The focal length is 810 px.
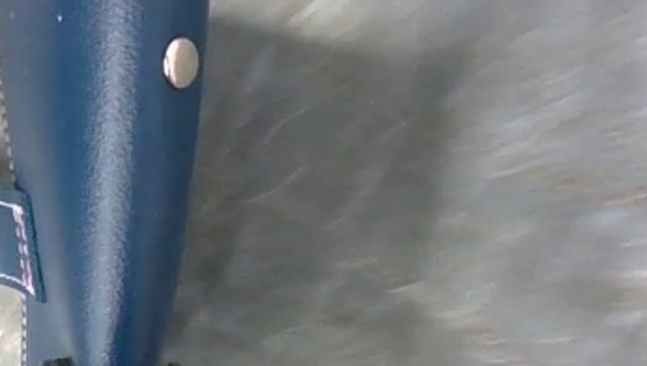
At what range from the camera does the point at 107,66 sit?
11.1 centimetres

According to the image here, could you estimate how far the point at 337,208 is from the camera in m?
0.18

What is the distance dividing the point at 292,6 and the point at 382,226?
0.05 m

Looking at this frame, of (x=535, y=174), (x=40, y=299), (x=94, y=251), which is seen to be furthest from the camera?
(x=535, y=174)

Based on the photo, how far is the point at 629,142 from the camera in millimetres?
166

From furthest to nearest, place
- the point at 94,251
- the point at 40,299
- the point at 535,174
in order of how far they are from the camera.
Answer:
the point at 535,174
the point at 40,299
the point at 94,251

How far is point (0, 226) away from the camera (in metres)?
0.15

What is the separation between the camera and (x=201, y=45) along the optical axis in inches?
4.64

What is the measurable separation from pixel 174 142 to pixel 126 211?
0.040 ft

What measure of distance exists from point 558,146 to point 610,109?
11mm

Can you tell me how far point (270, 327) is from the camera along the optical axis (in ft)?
0.61

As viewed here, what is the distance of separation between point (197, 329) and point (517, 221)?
7.4 centimetres

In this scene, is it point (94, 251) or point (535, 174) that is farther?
point (535, 174)

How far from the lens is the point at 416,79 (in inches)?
6.92

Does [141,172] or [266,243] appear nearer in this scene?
[141,172]

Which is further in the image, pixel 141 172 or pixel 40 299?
pixel 40 299

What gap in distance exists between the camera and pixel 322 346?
0.597ft

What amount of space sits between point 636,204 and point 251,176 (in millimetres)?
75

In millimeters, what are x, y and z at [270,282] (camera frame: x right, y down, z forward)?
(-12, 23, 185)

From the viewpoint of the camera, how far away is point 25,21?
0.387 ft

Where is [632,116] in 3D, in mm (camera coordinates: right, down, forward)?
(54, -11, 166)

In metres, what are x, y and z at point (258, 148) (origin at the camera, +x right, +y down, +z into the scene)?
(-0.015, -0.008, 0.185)

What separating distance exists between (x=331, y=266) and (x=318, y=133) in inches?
1.14
